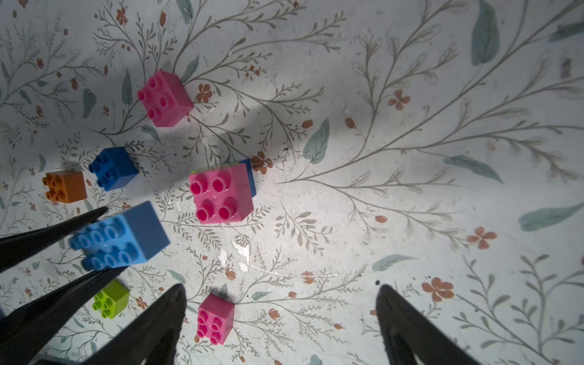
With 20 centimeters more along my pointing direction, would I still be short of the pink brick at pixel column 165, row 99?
no
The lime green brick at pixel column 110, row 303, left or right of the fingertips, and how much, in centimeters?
22 centimeters left
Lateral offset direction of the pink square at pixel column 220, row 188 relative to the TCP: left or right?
left
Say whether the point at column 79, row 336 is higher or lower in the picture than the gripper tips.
lower
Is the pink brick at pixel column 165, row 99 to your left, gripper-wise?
yes
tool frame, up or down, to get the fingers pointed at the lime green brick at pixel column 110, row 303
down
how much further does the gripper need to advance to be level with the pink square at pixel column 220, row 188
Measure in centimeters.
4 centimeters
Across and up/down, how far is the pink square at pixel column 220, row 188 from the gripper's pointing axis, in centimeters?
4 centimeters left, then 3 centimeters up
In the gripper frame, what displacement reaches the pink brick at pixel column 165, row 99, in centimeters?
10 centimeters left, then 7 centimeters up, then 11 centimeters forward
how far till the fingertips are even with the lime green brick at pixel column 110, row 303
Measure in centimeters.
10 centimeters
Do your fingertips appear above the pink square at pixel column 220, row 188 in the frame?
no
